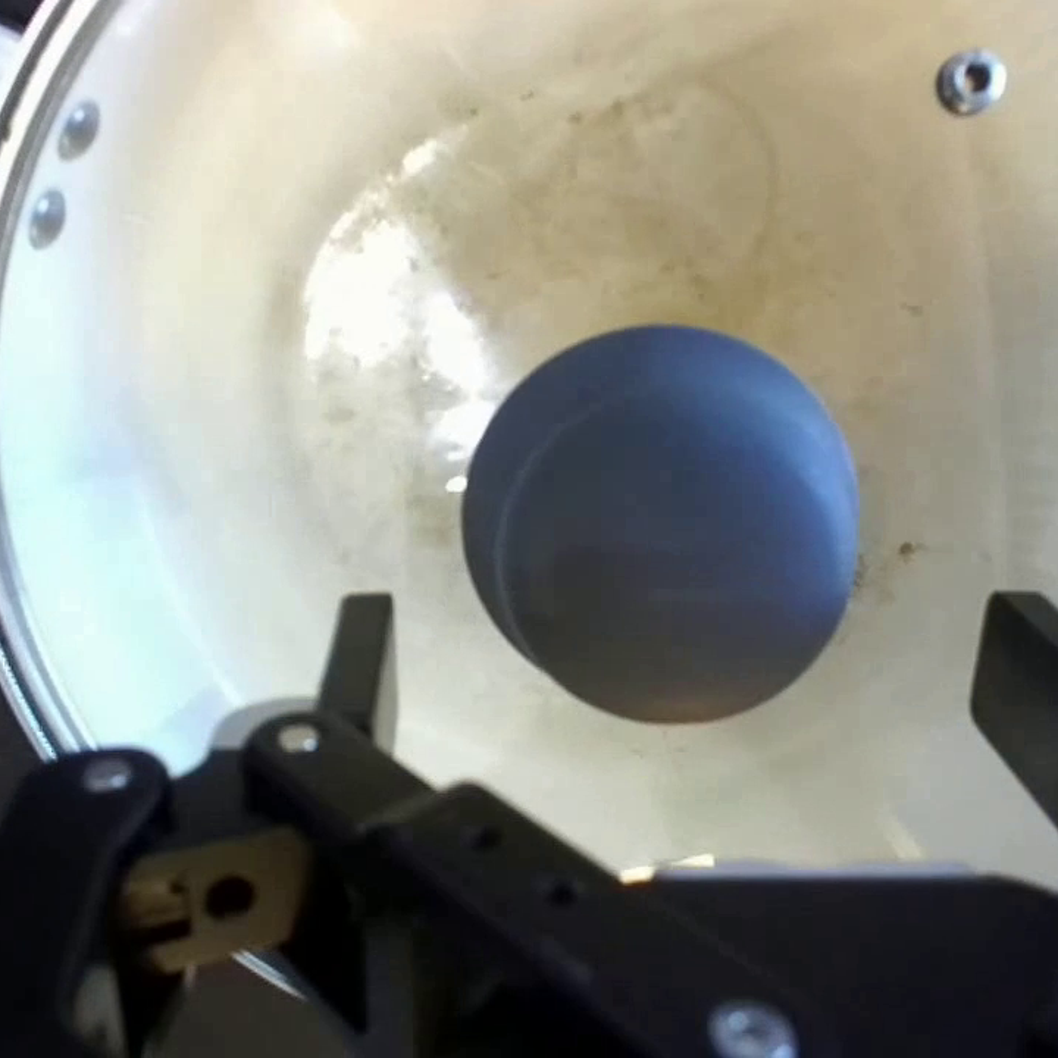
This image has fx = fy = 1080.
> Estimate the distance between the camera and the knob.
16.7 cm
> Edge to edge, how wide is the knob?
6.3 cm
